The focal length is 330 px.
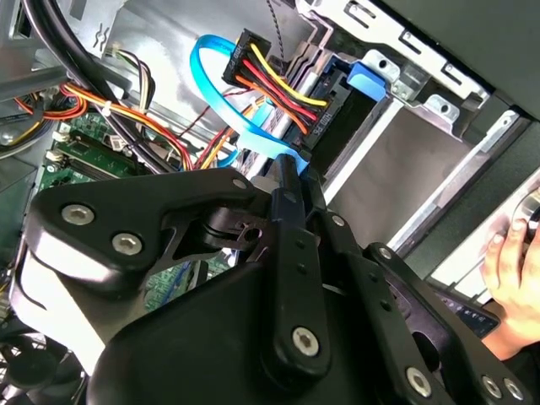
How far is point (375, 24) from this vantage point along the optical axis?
0.123 metres

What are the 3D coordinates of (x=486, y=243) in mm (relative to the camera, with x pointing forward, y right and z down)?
(378, 248, 49)

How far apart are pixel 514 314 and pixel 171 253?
18.29 inches

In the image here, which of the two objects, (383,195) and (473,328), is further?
(473,328)

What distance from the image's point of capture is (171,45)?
0.278 metres

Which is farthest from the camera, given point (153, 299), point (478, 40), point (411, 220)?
point (153, 299)

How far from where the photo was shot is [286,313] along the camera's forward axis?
0.068 m

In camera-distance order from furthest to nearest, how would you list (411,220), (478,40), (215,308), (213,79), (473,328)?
1. (473,328)
2. (213,79)
3. (411,220)
4. (478,40)
5. (215,308)

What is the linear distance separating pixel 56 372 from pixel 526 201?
498 millimetres

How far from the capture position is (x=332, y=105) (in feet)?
0.477

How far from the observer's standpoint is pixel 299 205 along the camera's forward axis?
0.382ft

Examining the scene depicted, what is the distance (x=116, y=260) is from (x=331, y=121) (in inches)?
4.57

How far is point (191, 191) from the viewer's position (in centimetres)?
9.5

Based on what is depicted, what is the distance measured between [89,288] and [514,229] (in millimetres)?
408

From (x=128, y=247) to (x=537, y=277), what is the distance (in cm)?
41.2

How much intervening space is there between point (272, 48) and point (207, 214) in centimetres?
21.8

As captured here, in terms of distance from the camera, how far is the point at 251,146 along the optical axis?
0.508 feet

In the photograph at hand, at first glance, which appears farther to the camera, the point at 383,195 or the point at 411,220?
the point at 383,195

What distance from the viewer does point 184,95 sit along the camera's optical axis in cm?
29.8

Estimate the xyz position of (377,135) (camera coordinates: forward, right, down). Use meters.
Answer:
(0.158, 0.051, -0.031)

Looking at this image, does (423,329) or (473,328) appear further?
(473,328)

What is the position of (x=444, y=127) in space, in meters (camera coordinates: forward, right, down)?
(0.160, 0.084, -0.035)

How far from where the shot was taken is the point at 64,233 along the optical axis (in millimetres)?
66
